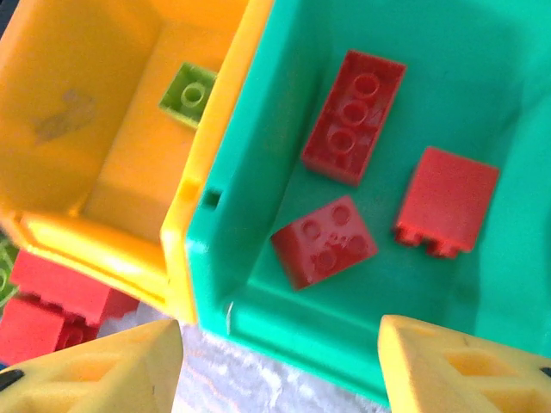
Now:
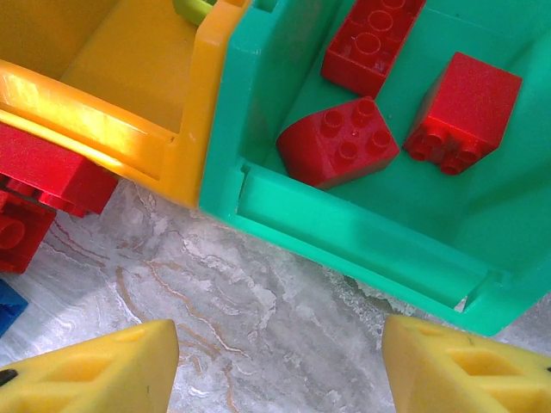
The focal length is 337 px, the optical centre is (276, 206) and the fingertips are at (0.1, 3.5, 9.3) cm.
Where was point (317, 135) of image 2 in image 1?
[298, 244]
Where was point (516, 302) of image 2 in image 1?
out of view
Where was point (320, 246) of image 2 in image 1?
[301, 359]
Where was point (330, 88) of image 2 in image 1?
[316, 178]
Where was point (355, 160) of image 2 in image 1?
[336, 263]
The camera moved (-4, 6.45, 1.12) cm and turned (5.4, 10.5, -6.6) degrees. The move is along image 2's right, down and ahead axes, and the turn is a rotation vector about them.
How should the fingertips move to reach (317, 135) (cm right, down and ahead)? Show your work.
Same point in image 1: (298, 244)
Lens distortion: small
With the camera's turn undone = (298, 244) rotated by (-5.4, -10.5, 6.6) degrees = (229, 276)
Parallax in y = 276 - 135 = 141 px
Pixels from centre = 276 - 206 = 70 px
Depth = (focal length * move down - pixels from centre * move ahead) / parallax = (337 * 6.45 - 70 * 1.12) / 141 = (2173.65 - 78.4) / 141 = 2095.25 / 141 = 14.9 cm
Right of the camera = (x - centre x) * depth / focal length = (317 - 276) * 14.9 / 337 = 1.8 cm
Down from the camera = (y - centre y) * depth / focal length = (135 - 206) * 14.9 / 337 = -3.1 cm
From the fingertips = (right, down, depth) - fingertips = (1.8, -3.1, 14.9) - (0.1, 3.5, 9.3) = (1.7, -6.6, 5.6) cm
Between the fingers? no
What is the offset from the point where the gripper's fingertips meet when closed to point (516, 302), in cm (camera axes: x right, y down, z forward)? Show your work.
Same point in image 1: out of view, so can't triangulate
Depth by eye: about 11.0 cm
Right of the camera = (x - centre x) * depth / focal length = (516 - 276) * 11.0 / 337 = 7.8 cm
Down from the camera = (y - centre y) * depth / focal length = (302 - 206) * 11.0 / 337 = 3.1 cm
From the fingertips = (right, down, depth) - fingertips = (7.8, 3.1, 11.0) - (0.1, 3.5, 9.3) = (7.7, -0.4, 1.7) cm
Between the fingers? no
